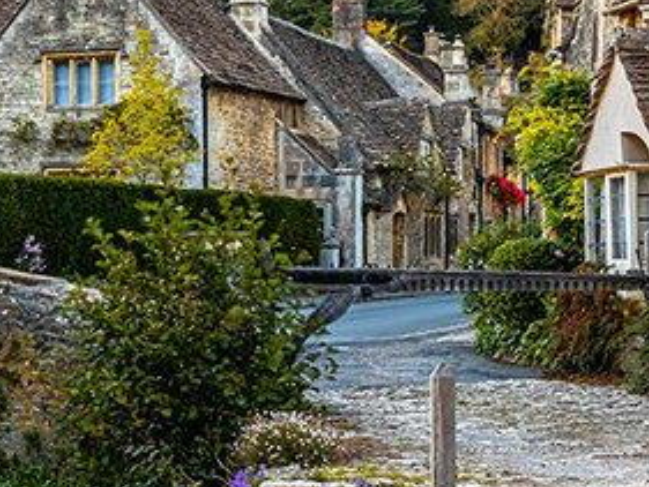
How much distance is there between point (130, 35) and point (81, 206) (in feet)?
26.3

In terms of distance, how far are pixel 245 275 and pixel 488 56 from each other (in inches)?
2347

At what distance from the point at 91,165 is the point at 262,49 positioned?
26.6 feet

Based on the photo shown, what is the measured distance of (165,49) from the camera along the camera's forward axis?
118 feet

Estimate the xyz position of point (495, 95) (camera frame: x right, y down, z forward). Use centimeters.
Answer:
(627, -551, 6277)

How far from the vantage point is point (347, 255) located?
39.4m

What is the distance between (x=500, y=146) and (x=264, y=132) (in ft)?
79.5

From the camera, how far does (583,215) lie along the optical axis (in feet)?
80.0

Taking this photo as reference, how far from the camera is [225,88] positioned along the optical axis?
36397 millimetres

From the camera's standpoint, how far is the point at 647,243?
19450mm

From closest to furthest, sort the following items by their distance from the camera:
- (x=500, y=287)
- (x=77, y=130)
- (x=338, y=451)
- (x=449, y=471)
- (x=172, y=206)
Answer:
(x=449, y=471) → (x=338, y=451) → (x=172, y=206) → (x=500, y=287) → (x=77, y=130)

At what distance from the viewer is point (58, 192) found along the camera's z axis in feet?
94.3

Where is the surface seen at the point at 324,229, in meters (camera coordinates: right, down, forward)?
(-0.02, -0.33, 39.43)

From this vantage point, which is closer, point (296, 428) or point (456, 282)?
point (296, 428)

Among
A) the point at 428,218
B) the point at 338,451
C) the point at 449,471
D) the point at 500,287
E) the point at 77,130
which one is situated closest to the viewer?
the point at 449,471

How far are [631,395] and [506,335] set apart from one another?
558 cm

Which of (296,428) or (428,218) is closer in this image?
(296,428)

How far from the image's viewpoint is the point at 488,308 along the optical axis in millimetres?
24344

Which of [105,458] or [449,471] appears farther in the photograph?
[105,458]

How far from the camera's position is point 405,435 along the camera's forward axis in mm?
14275

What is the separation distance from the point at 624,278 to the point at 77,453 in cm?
721

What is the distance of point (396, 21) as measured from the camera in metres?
75.9

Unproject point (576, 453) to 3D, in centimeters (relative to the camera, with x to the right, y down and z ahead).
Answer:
(187, 158, 1282)
